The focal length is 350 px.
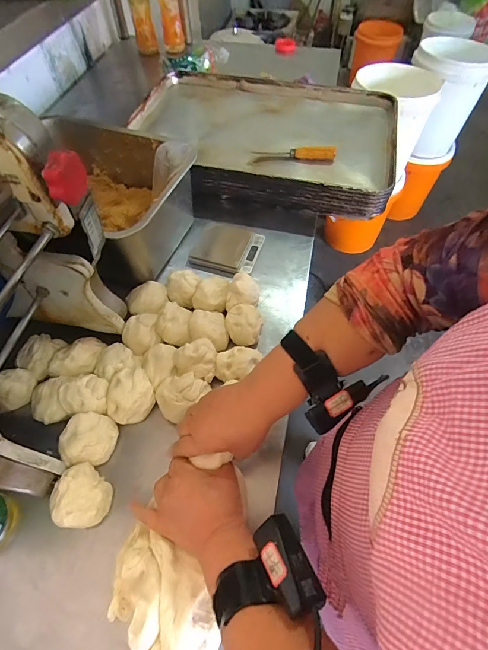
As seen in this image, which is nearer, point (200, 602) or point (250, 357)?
point (200, 602)

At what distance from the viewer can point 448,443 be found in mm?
211

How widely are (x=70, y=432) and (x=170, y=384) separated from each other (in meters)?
0.14

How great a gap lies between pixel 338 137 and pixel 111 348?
0.71 meters

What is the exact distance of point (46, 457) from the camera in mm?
420

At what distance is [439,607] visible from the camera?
0.577 feet

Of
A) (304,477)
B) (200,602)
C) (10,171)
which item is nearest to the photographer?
(10,171)

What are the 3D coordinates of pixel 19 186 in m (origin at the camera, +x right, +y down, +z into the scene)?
(-0.205, -0.127, 0.318)

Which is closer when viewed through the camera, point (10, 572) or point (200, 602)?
point (200, 602)

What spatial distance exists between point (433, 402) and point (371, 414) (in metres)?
0.17

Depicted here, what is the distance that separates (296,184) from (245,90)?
1.417 ft

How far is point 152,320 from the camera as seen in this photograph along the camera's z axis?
1.854 ft

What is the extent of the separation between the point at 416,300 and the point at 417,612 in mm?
230

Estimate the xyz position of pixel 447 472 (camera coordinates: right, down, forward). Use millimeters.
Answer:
(114, 83, 194)

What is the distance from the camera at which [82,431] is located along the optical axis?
0.46 metres

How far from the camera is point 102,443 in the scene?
461mm

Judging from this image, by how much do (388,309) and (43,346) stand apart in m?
0.49

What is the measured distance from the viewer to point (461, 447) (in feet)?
0.67

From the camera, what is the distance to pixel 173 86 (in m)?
0.92

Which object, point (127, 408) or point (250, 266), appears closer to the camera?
point (127, 408)

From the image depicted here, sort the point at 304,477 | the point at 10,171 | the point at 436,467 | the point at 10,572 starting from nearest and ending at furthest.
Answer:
the point at 436,467 < the point at 10,171 < the point at 10,572 < the point at 304,477

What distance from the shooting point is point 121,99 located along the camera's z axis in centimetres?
118.8

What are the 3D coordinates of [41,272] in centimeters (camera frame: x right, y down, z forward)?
(-26.4, -6.9, 45.4)
